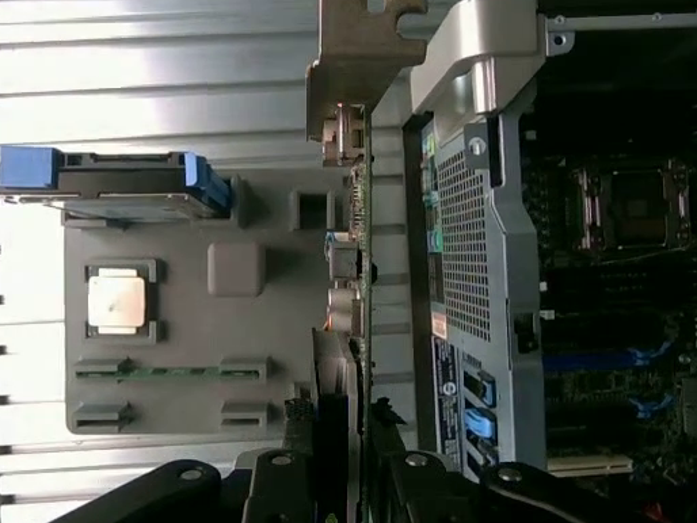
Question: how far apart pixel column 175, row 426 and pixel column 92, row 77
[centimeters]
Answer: roughly 28.5cm

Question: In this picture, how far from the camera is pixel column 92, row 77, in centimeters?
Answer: 41.2cm, roughly.

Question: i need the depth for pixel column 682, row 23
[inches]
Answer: I'd say 10.9in.

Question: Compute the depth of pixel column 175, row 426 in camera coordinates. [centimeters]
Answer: 41.0cm.

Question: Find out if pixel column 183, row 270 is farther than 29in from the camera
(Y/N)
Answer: N

